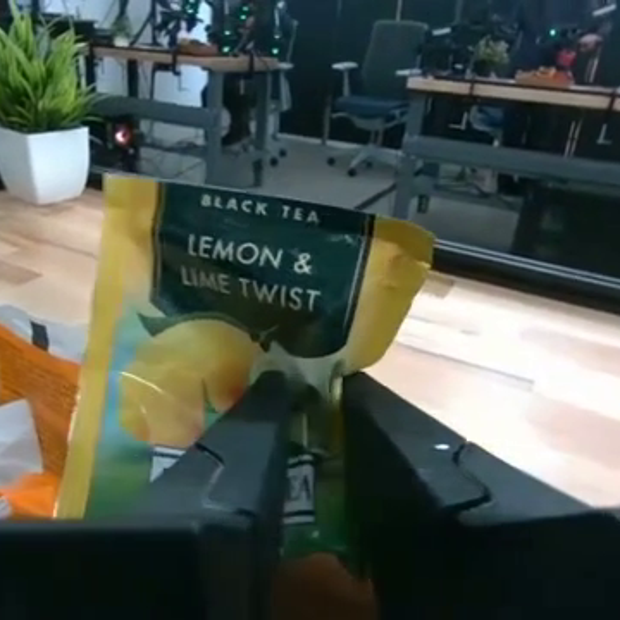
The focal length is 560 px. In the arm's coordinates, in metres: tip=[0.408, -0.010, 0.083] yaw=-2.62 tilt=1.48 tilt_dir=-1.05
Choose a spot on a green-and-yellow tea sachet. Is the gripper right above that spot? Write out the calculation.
Green-and-yellow tea sachet: pixel (257, 285)
Going straight down, the gripper lands at: (326, 404)
Gap right in the image: about -0.014 m
Gap up in the image: about 0.007 m
Image right, in the arm's axes = (cos(yaw), sin(yaw)) = (cos(-2.62), sin(-2.62)) = (-0.867, -0.498)
Image up, in the arm's axes = (-sin(yaw), cos(yaw)) = (0.498, -0.867)
Move = gap right * image right + gap up * image up = -0.014 * (-0.867, -0.498) + 0.007 * (0.498, -0.867) = (0.016, 0.001) m
New position = tip + move = (0.408, -0.010) + (0.016, 0.001) = (0.424, -0.009) m
Length of the move = sqrt(0.016^2 + 0.001^2) = 0.016 m
Lined up (within 0.02 m)? 0.016 < 0.02, so yes
